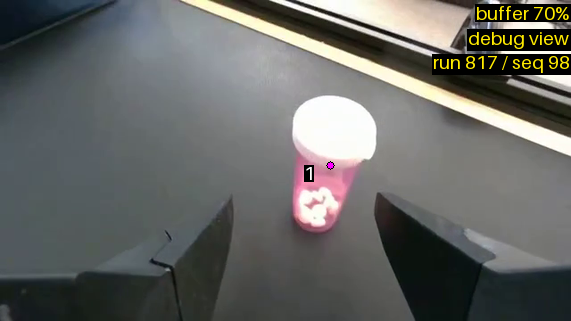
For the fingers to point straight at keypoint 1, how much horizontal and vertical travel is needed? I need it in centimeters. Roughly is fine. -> right by 0 cm, then up by 2 cm
